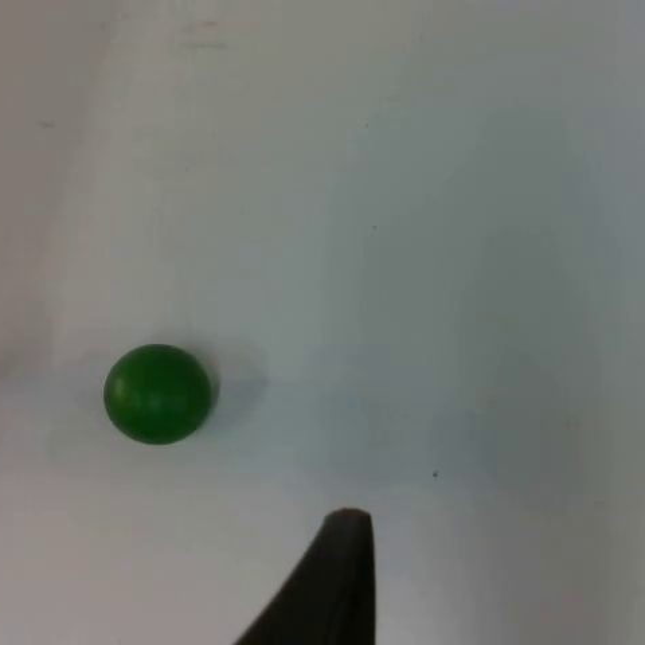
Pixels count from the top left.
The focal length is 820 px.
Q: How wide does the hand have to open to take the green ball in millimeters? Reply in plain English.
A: Roughly 44 millimeters.
